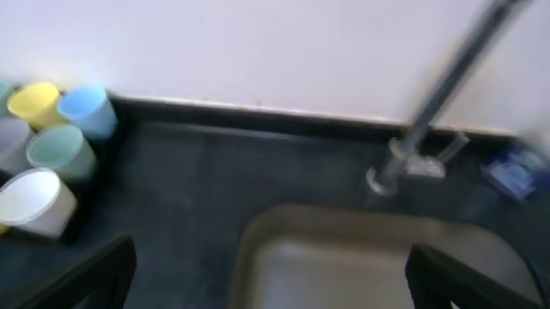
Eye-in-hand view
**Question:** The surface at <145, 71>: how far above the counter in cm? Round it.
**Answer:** It's 11 centimetres up.

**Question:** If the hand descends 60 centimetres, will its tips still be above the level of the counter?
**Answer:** No

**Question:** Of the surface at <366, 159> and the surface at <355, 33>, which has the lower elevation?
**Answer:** The surface at <366, 159> is lower.

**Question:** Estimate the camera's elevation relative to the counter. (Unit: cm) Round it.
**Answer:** It's 42 centimetres up.

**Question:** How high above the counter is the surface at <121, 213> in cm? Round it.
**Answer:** It's 0 centimetres up.

